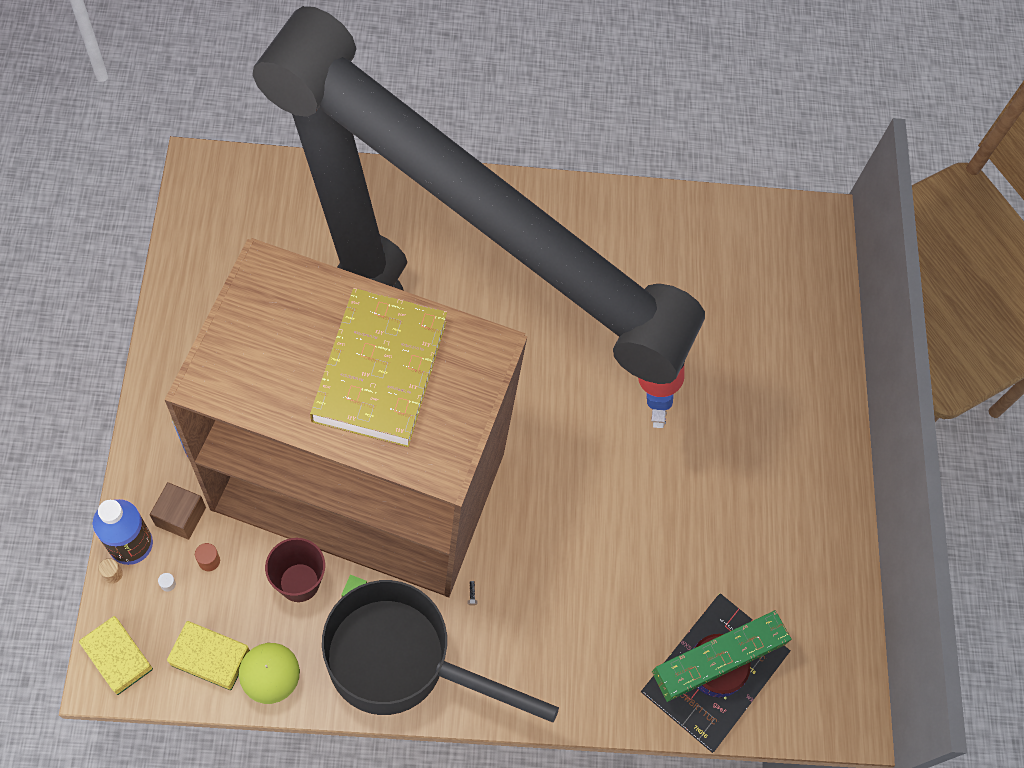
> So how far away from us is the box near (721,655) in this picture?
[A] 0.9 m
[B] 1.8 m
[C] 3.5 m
B
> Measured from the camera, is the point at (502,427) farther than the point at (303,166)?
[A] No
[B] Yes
A
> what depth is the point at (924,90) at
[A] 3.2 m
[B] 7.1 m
A
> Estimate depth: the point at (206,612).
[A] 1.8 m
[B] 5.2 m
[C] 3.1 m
A
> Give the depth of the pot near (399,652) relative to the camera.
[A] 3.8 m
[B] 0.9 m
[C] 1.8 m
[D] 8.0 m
C
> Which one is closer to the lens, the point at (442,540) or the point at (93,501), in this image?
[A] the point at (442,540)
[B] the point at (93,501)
A
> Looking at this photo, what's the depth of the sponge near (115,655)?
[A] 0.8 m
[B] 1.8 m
B
